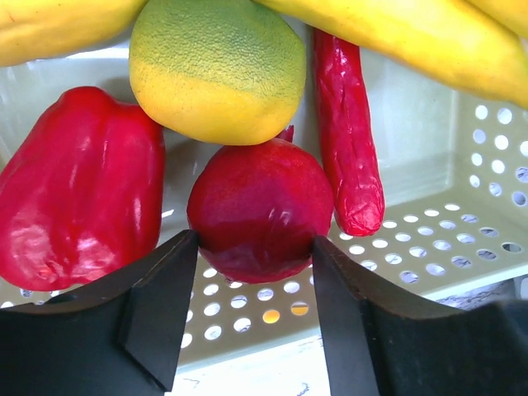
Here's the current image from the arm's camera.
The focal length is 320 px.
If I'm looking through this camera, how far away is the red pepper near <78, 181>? 5.2 inches
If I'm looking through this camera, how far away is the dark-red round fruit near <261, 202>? 4.9 inches
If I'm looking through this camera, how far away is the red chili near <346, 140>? 6.7 inches
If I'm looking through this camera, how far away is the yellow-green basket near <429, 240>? 7.4 inches
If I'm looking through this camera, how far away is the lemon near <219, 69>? 4.4 inches
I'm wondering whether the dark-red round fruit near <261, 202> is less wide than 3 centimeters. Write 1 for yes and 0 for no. 0
